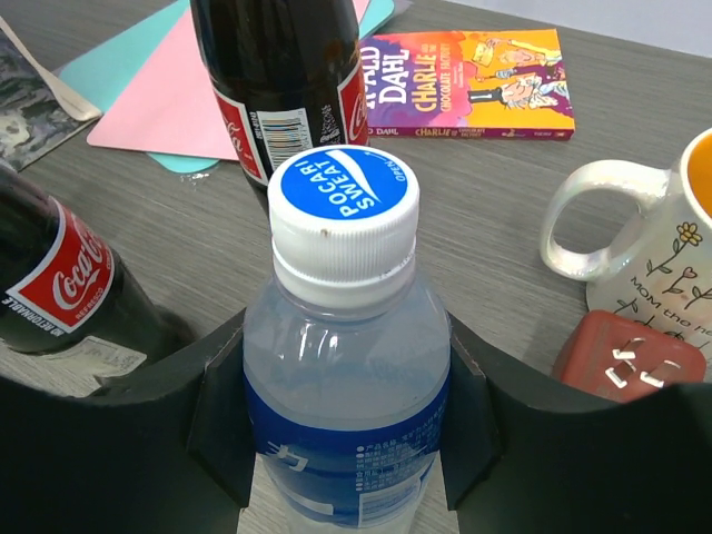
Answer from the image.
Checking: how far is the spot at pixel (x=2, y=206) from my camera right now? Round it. 15 cm
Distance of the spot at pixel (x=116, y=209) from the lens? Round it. 36 cm
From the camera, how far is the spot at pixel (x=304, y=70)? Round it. 15 cm
